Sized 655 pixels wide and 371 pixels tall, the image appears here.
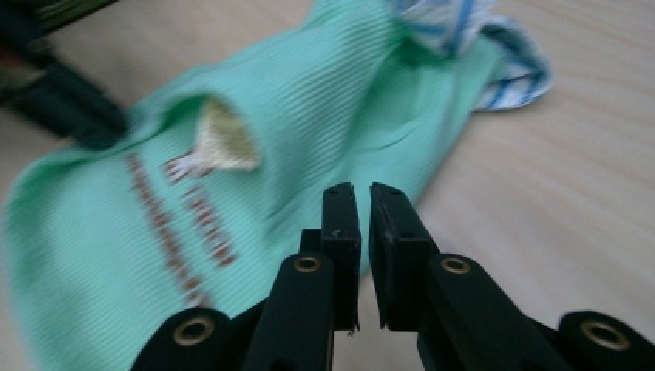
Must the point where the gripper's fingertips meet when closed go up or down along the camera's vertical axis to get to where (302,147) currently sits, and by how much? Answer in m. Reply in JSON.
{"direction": "up", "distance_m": 0.022}

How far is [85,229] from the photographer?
0.519ft

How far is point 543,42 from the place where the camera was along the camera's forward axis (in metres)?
0.189

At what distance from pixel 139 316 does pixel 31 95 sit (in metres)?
0.110

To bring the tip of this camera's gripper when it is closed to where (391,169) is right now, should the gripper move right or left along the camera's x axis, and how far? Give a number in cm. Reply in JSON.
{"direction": "right", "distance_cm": 2.0}

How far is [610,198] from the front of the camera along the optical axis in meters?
0.139

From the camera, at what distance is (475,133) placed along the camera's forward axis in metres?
0.162

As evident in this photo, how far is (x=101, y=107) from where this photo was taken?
168 millimetres

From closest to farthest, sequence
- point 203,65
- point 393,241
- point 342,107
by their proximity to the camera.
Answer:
1. point 393,241
2. point 342,107
3. point 203,65

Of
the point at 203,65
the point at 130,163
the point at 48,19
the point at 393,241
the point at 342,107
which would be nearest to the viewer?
the point at 393,241

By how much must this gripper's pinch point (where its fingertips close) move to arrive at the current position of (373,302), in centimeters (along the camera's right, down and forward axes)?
(0.9, 3.8, 1.4)

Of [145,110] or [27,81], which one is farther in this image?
[145,110]

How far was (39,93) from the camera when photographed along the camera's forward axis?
0.497 feet

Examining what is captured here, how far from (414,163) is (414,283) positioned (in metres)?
0.090

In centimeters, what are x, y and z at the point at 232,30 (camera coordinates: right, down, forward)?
(-6.3, -10.4, 22.4)

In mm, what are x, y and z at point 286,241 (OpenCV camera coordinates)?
(-17, 24, 142)

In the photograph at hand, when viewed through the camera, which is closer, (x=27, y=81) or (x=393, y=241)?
(x=393, y=241)

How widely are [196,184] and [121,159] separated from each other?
0.050m

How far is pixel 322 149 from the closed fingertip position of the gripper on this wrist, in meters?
0.039

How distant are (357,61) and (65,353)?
0.167 meters

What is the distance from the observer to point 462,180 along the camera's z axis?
150 millimetres

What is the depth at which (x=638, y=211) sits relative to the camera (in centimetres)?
13.5

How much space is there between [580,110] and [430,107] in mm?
73

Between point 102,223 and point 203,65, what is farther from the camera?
point 203,65

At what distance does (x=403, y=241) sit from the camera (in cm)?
6.8

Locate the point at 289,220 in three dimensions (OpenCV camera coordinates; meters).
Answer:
(-0.016, 0.015, 0.141)

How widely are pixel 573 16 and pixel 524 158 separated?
113 millimetres
